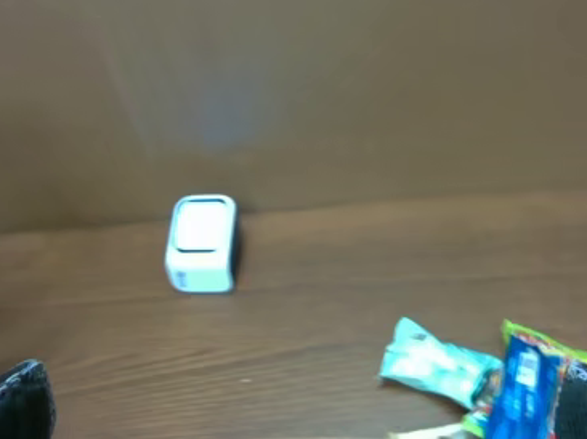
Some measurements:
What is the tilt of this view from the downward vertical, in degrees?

47

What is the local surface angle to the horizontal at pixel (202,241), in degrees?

17

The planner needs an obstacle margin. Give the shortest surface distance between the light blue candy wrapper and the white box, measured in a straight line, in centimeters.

23.4

